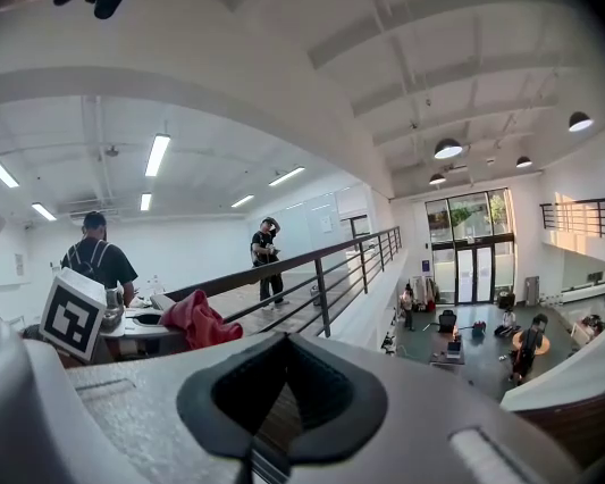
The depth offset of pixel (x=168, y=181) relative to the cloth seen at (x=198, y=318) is 12 feet.
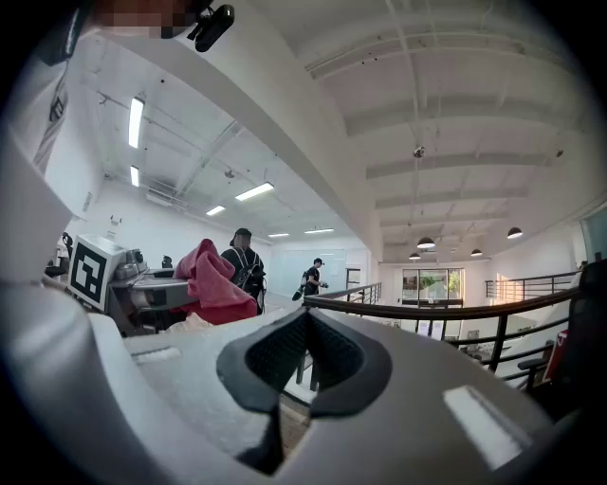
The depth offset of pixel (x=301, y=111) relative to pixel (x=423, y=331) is -15 feet.
